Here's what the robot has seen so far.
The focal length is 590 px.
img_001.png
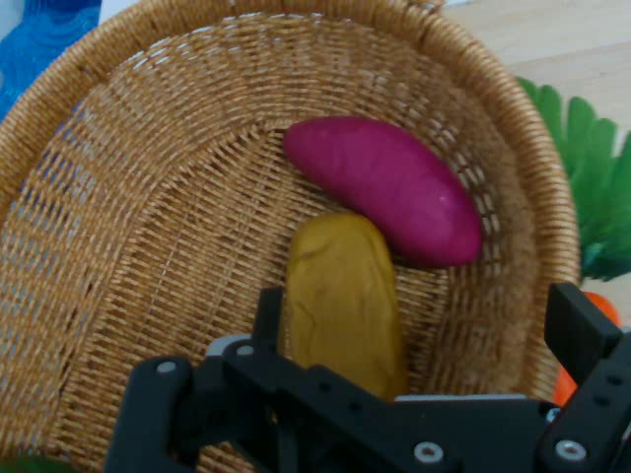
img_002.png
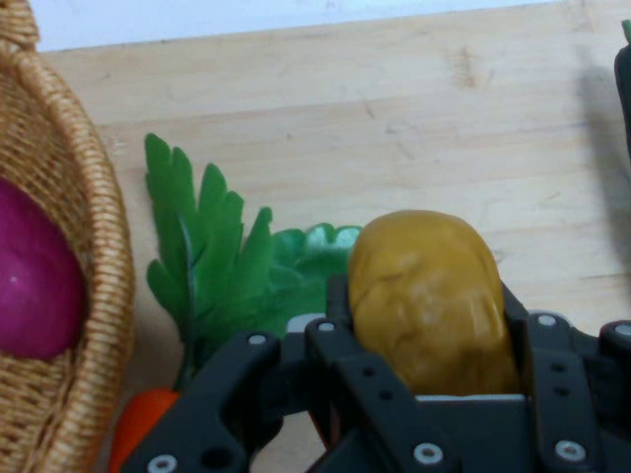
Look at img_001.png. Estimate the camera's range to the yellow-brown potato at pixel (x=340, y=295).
approx. 24.4 centimetres

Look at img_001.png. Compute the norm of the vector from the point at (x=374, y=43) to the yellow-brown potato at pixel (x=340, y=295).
approx. 12.7 centimetres

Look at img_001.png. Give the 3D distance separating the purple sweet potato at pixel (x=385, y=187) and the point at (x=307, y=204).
approx. 6.6 centimetres

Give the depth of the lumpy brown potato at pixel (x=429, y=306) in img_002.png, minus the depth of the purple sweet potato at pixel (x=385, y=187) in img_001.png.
-11.4 centimetres

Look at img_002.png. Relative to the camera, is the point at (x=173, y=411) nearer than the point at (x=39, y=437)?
yes

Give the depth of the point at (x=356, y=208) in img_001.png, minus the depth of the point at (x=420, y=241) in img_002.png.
11.4 centimetres

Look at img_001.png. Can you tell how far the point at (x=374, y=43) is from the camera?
approx. 29.0 centimetres

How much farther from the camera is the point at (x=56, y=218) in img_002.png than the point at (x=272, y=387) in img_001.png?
13.3 centimetres

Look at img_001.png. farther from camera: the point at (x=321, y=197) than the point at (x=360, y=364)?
yes

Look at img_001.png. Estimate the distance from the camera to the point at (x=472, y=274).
approx. 28.0 centimetres

